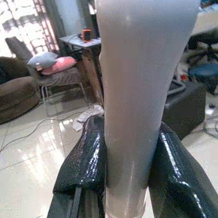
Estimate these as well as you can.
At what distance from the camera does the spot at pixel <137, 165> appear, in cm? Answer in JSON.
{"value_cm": 7.1}

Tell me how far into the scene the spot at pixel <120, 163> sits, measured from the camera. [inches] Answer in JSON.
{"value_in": 2.7}

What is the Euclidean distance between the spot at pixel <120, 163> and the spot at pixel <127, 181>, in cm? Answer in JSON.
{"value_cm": 1.2}

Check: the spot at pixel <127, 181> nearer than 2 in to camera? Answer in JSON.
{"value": false}

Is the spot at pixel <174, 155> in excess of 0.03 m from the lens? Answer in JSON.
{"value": true}

